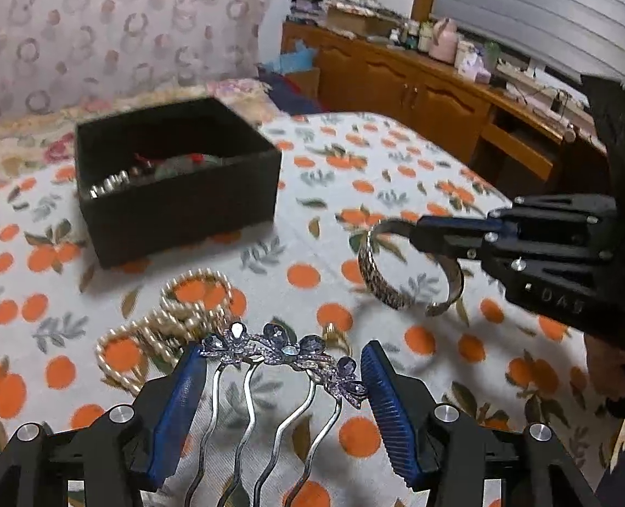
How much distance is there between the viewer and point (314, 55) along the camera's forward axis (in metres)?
1.78

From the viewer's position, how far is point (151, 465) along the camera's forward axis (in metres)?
0.06

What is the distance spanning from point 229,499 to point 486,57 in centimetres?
182.4

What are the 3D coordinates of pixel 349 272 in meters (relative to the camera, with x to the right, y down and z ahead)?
(0.025, 0.012, 0.223)

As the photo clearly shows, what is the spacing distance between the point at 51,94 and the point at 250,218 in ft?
6.56

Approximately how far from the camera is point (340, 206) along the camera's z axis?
276mm

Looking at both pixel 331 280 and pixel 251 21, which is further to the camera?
pixel 251 21

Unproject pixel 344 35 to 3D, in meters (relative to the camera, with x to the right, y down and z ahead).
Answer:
(0.196, -1.186, 1.557)

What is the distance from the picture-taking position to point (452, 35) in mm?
1334

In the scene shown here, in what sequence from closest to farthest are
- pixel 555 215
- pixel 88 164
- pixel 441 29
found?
pixel 555 215 → pixel 88 164 → pixel 441 29

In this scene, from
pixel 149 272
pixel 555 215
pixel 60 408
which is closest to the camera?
pixel 60 408

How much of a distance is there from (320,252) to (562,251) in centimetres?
15.4

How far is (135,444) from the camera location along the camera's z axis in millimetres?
61

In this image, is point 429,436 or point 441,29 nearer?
point 429,436

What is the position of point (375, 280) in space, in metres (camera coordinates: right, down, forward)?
(0.031, 0.013, 0.163)

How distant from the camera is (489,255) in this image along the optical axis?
0.15 metres

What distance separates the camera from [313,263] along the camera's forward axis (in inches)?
8.76

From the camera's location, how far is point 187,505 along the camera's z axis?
0.11 meters

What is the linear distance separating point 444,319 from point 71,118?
4.434 ft

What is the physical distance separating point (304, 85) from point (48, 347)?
1.94 m

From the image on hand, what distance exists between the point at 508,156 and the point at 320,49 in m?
1.21

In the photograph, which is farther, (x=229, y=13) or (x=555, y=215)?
(x=229, y=13)

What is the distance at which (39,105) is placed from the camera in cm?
131.4
